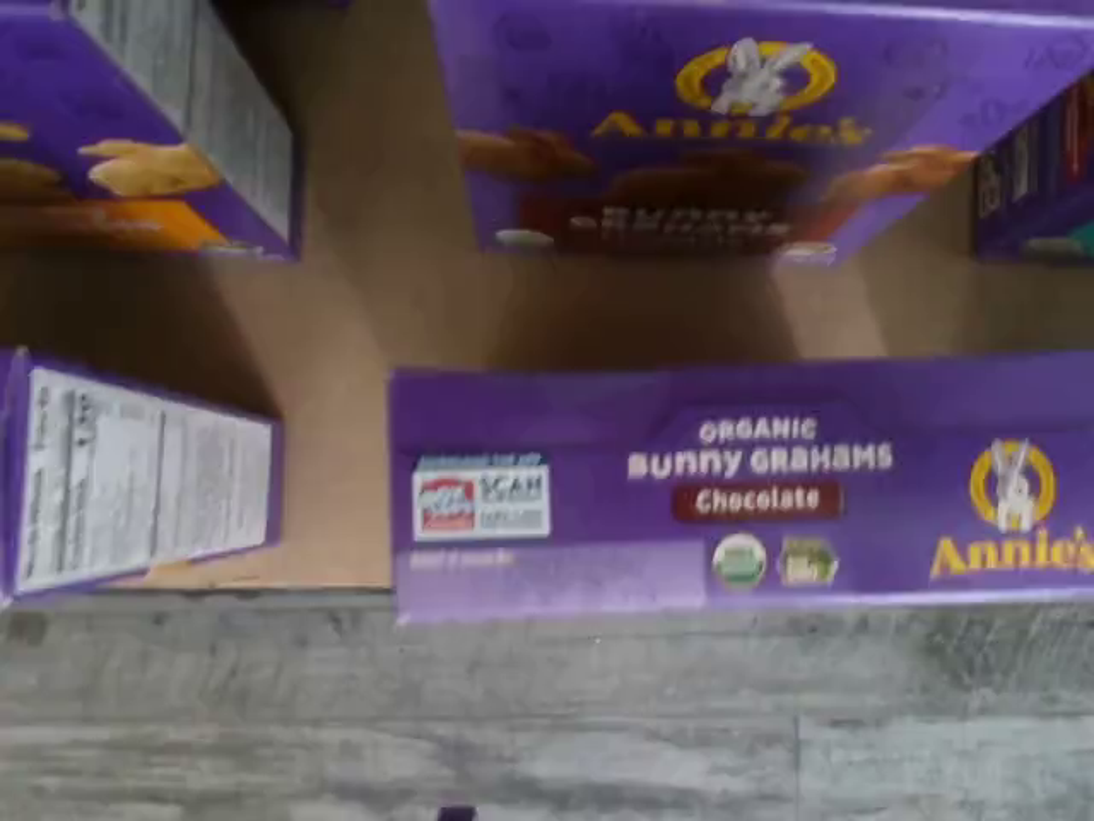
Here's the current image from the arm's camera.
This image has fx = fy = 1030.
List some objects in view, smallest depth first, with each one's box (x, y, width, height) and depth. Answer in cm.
1. purple cracker box: [390, 352, 704, 269]; 18.9 cm
2. purple cracker box: [0, 351, 284, 254]; 22.7 cm
3. purple cracker box: [431, 0, 663, 263]; 25.2 cm
4. purple cracker box: [0, 0, 299, 258]; 25.3 cm
5. purple cracker box: [974, 75, 120, 187]; 34.3 cm

